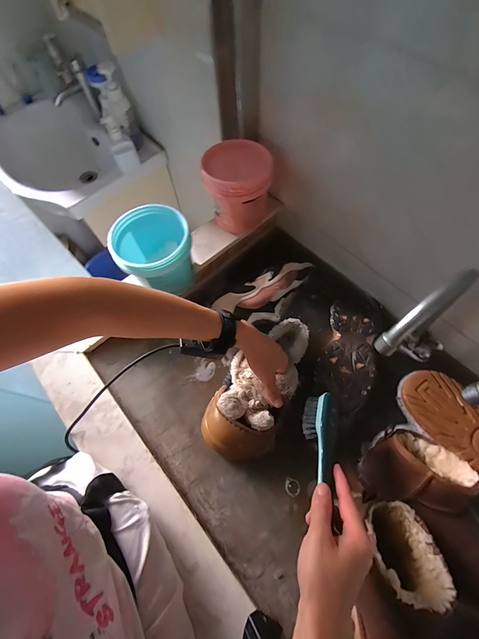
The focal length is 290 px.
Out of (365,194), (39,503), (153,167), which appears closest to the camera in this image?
(39,503)

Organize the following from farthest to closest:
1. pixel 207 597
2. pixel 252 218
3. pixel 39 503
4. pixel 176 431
1. pixel 252 218
2. pixel 176 431
3. pixel 207 597
4. pixel 39 503

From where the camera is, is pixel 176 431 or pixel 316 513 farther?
pixel 176 431

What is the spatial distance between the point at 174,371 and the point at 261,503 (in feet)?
0.84

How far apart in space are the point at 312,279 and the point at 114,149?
2.090 feet

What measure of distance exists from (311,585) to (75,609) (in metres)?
0.18

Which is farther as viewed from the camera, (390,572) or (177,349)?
(177,349)

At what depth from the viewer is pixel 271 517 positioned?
1.395 ft

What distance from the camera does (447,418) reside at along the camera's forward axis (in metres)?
0.46

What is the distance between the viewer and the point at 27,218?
1.346 ft

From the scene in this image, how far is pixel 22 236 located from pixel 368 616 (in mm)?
689

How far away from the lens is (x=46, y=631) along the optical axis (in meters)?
0.16

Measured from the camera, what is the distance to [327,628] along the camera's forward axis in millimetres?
231

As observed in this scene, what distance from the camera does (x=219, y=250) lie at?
1.851 feet

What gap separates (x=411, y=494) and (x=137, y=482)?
377mm

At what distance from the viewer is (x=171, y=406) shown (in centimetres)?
48.9

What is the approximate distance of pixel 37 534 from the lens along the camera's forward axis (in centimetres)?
19.2

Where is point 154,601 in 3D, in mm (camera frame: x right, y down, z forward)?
(-86, 287, 291)

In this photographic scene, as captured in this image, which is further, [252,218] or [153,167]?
[153,167]

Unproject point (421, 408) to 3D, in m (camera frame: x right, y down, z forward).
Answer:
(0.299, 0.146, 0.470)

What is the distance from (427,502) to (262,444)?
0.783 feet

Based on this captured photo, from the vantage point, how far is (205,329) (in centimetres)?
35.4

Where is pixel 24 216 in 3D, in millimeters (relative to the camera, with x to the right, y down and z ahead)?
(-304, -145, 406)
